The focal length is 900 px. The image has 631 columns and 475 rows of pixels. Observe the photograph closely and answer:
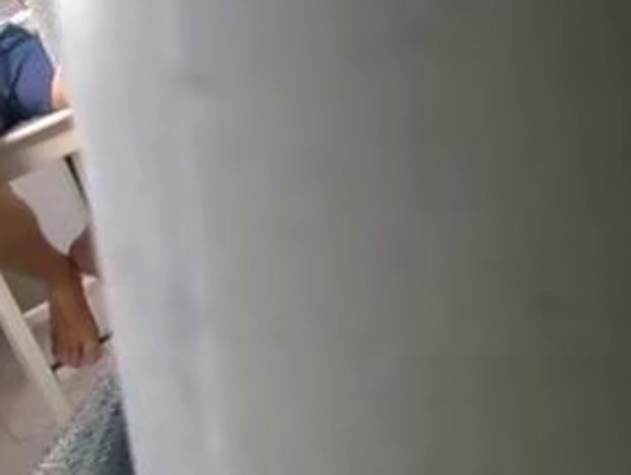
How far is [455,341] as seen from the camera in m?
0.049

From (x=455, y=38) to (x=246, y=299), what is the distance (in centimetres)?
2.0

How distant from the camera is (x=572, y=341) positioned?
4.7 centimetres

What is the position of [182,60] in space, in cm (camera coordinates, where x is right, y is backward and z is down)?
(-0.7, -4.8, -1.0)

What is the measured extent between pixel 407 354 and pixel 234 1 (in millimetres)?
21

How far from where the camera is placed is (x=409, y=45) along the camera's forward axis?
4.2 centimetres

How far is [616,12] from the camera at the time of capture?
4.0 centimetres

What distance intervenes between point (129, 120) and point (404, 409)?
0.076ft

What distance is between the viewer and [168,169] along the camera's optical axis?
0.052 meters

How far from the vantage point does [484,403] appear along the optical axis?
0.163ft

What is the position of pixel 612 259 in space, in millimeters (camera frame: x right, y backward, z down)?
(15, -45, 1)

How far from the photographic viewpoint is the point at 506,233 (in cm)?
4.5

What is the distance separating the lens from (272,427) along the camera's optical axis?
5.5 cm

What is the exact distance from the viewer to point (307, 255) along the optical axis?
49 millimetres

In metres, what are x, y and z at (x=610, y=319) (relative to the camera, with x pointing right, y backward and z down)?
(0.015, -0.047, 0.004)
